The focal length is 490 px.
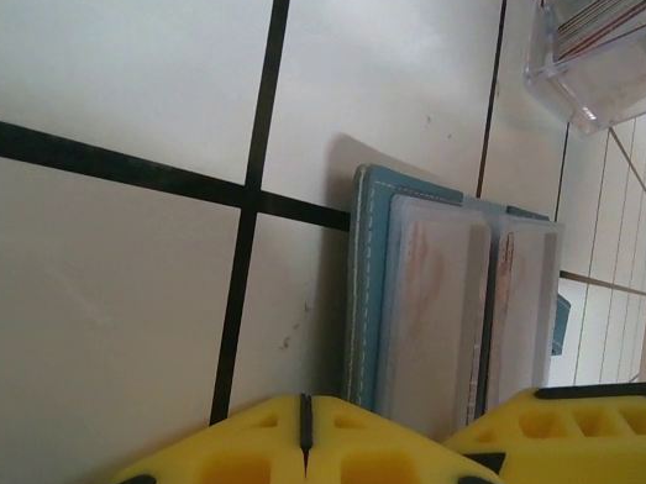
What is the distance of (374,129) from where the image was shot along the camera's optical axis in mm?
112

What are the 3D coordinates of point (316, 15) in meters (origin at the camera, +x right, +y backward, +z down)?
(-0.001, -0.093, -0.043)

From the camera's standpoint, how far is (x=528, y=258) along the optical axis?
0.145 metres

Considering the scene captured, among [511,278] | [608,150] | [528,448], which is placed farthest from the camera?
[608,150]

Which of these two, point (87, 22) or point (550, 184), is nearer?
point (87, 22)

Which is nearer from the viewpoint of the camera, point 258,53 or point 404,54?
point 258,53

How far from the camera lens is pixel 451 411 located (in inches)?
4.81

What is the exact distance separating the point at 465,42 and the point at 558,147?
4.50 inches

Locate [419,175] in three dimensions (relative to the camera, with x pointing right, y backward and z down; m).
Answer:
(0.025, -0.130, -0.017)

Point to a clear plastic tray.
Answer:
(598,80)

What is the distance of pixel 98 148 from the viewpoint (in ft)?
0.203

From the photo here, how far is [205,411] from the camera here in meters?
0.080

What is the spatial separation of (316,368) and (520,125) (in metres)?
0.135

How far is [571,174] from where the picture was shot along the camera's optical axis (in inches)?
10.16

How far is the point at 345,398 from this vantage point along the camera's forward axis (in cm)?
9.8

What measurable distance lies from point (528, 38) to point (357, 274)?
14.1 cm

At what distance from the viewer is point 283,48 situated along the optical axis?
87 millimetres
